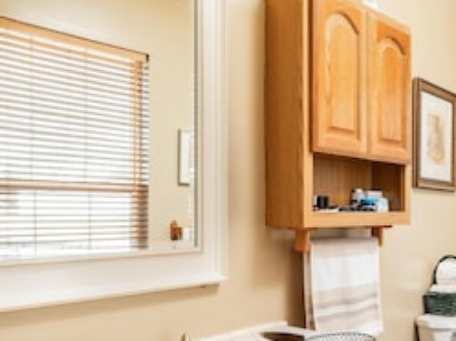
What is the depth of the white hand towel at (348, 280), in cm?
173.5
